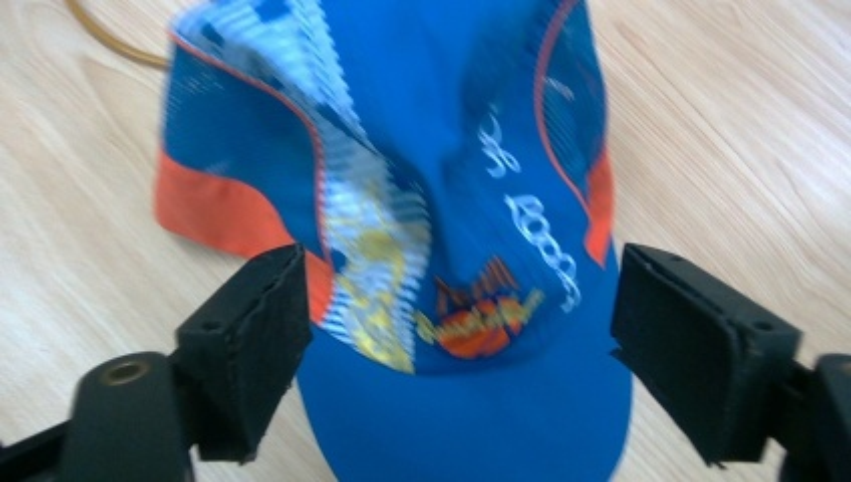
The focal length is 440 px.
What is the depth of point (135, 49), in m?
0.221
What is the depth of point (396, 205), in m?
0.137
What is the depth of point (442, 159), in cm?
12.9
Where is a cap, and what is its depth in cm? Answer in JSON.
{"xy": [386, 125], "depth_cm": 12.5}
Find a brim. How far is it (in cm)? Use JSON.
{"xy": [524, 422], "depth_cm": 17.6}
